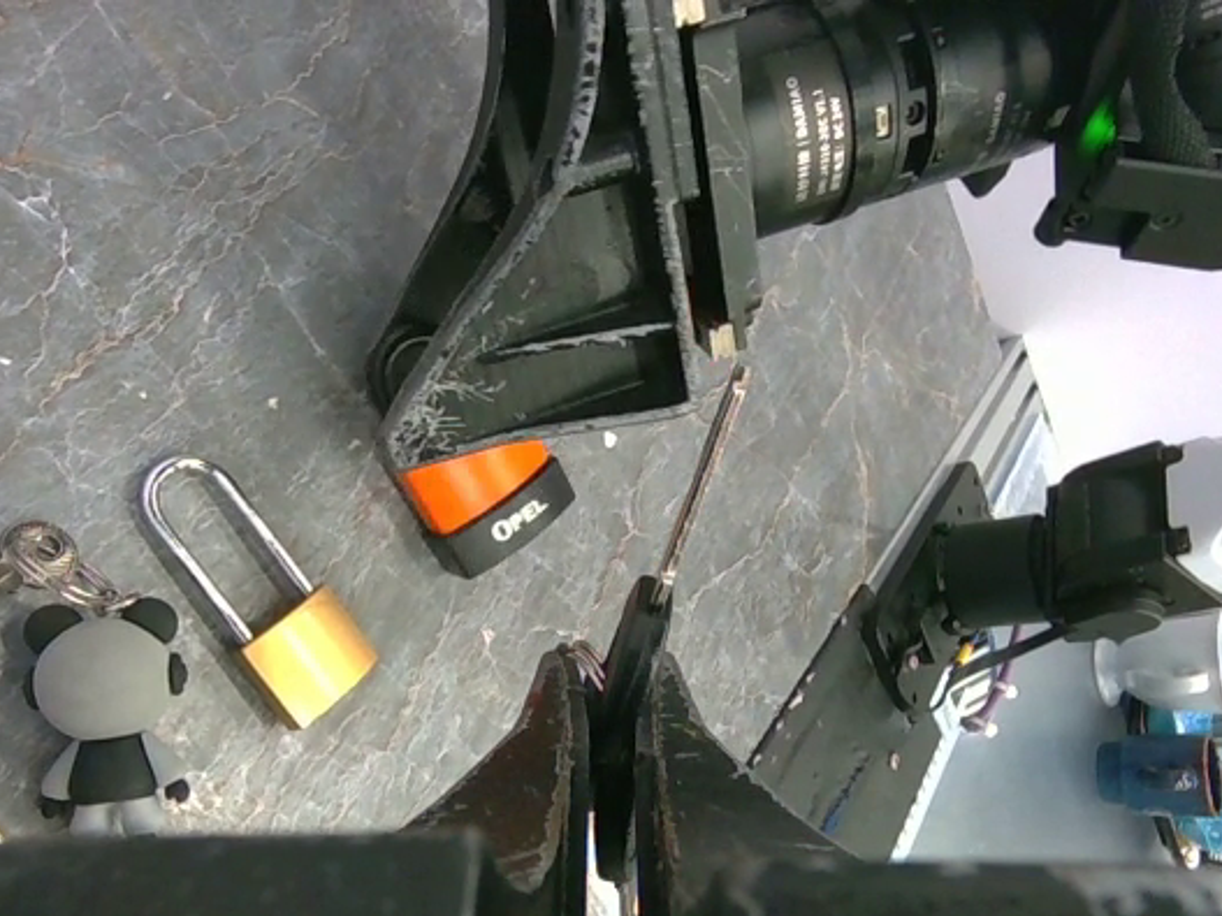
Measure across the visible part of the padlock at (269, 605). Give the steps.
Actual size ~ 7.3 cm
Opposite edges: (163, 462), (339, 698)
Apparent size = sqrt((339 - 163)**2 + (698 - 462)**2) = 294 px
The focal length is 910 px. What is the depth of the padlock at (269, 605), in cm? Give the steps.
Distance from the camera = focal length * actual size / apparent size = 910 * 7.3 / 294 = 22.6 cm
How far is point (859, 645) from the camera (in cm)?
47.3
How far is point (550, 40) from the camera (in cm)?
22.7
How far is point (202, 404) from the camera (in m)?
0.233
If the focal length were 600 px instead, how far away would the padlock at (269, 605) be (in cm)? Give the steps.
Distance from the camera = focal length * actual size / apparent size = 600 * 7.3 / 294 = 14.9 cm
